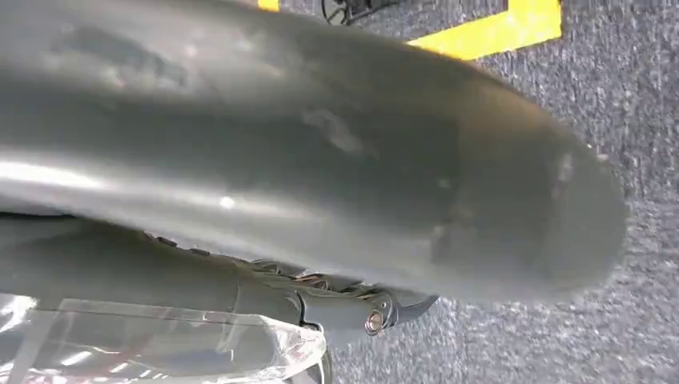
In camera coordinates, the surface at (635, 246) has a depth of 49.9 centimeters.
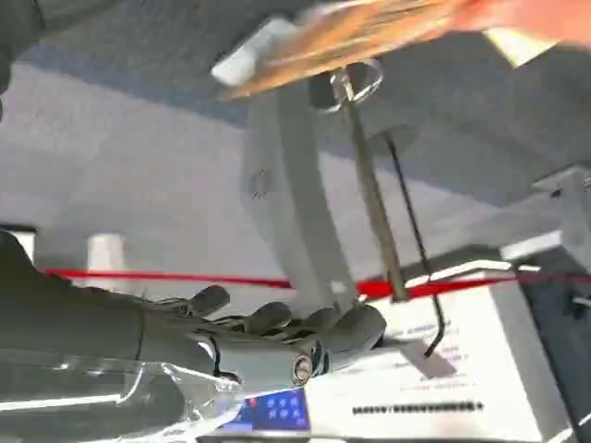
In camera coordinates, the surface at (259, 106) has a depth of 130.7 centimeters.
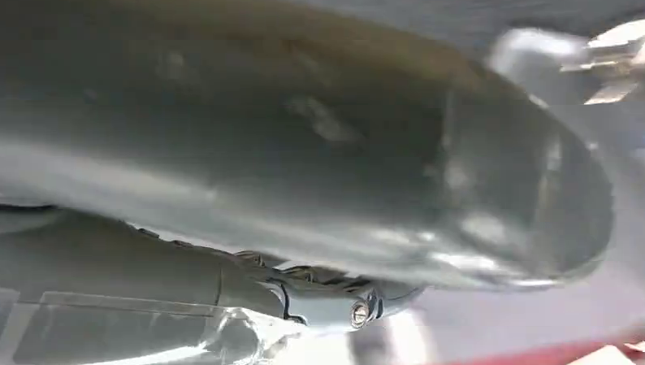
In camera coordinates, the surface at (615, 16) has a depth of 108.3 centimeters.
